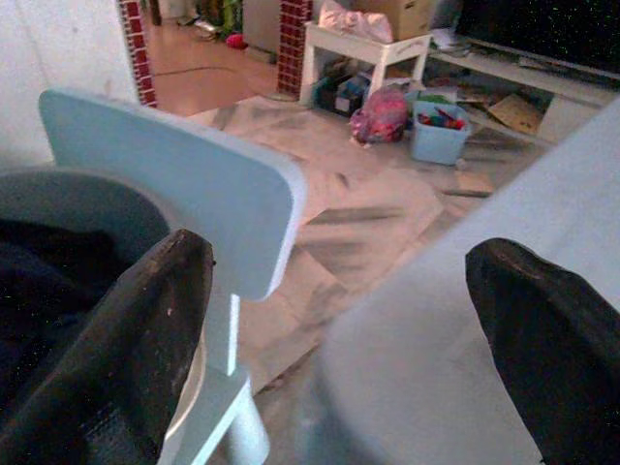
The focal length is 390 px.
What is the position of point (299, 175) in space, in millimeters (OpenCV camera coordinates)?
(-11, -52, 396)

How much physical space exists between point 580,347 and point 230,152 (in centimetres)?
38.0

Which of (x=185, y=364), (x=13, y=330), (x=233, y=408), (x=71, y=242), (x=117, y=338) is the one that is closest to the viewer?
(x=117, y=338)

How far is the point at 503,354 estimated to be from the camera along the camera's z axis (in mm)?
84

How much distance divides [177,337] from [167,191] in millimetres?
421

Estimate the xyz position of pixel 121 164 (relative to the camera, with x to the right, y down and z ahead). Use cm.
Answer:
(-23.7, -7.9, 48.5)

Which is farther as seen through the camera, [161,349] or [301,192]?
[301,192]

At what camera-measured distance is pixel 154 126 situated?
0.437 meters

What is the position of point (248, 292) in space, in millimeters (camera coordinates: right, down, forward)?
(-78, 80, 484)

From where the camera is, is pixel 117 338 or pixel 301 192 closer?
pixel 117 338

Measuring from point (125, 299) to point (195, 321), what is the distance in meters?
0.026

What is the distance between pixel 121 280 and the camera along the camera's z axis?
0.072m

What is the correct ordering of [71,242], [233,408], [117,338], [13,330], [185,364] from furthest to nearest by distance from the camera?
[233,408], [71,242], [13,330], [185,364], [117,338]

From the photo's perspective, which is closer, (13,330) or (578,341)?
(578,341)

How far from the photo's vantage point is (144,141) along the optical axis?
45.3 centimetres

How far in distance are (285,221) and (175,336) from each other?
1.094 ft

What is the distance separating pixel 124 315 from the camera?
0.209 ft

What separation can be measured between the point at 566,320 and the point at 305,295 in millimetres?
1075

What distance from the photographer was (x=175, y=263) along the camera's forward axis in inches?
3.13

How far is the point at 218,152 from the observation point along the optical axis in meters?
0.414

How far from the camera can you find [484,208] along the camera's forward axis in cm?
19.6

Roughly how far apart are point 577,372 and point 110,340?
0.076 metres

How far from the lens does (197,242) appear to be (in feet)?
0.303
